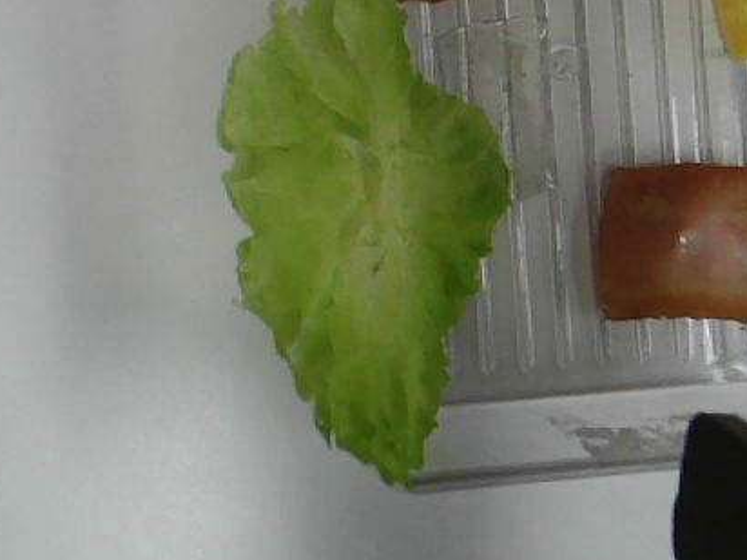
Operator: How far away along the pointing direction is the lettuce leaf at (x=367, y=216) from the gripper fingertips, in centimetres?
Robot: 7.9 cm more.
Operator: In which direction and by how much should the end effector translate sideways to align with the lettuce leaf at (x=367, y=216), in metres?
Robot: 0.012 m right to line up with the lettuce leaf at (x=367, y=216).
